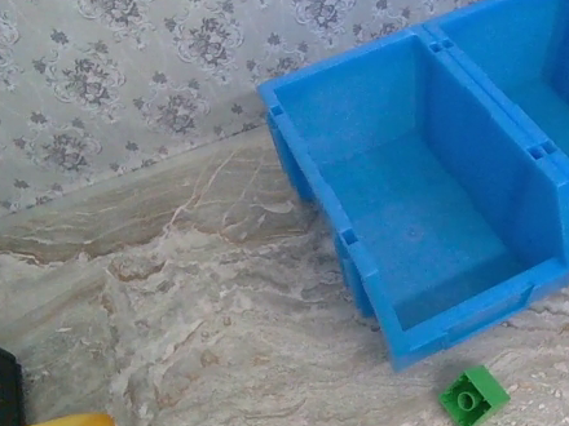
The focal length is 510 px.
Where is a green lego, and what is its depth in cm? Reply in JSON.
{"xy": [475, 396], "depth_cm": 35.1}
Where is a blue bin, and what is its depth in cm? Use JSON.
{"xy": [494, 151], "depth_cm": 38.8}
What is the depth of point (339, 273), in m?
0.443
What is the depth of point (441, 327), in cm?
34.8
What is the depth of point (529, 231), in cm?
38.9
